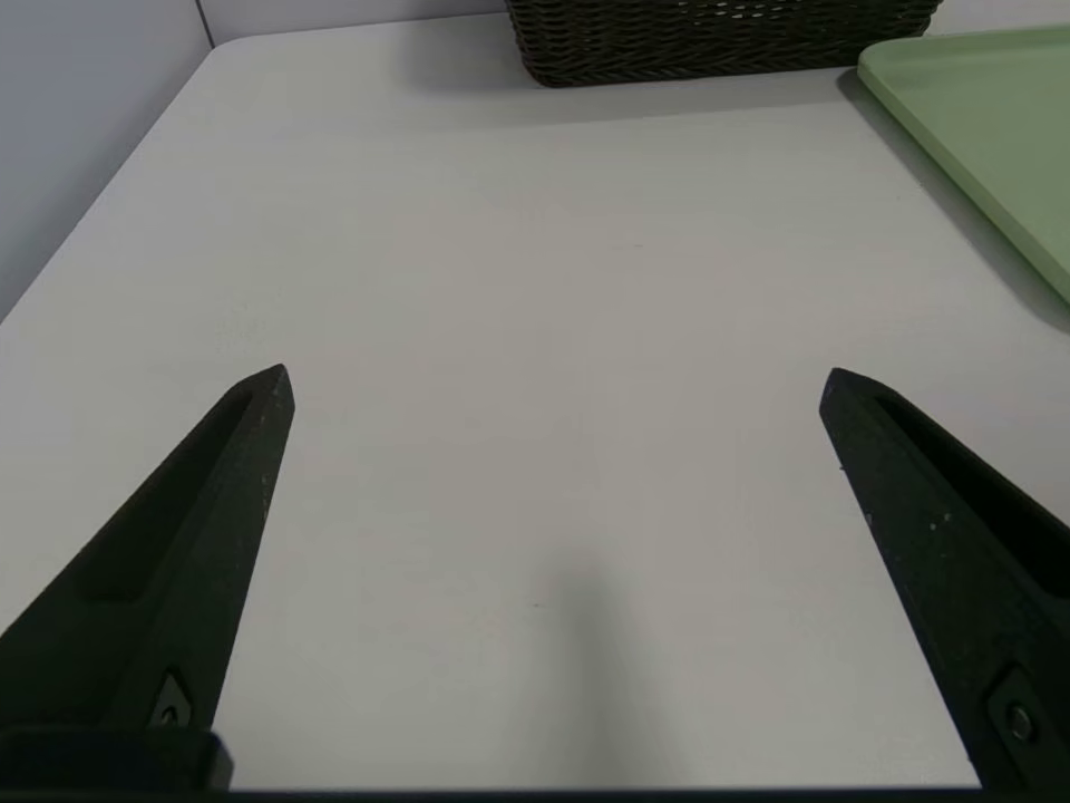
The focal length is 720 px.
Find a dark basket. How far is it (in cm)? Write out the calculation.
Pixel: (592, 40)
Opposite edges: (517, 43), (873, 43)
Span in pixels = 873 - 517 = 356 px
Physical span ≈ 21.1 cm
Distance from the camera = focal length · physical span / span in pixels = 720 · 21.1 / 356 = 42.7 cm
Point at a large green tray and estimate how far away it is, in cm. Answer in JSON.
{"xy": [1058, 115], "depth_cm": 35.9}
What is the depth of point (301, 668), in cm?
19.2
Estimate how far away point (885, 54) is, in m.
0.411
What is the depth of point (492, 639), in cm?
19.3
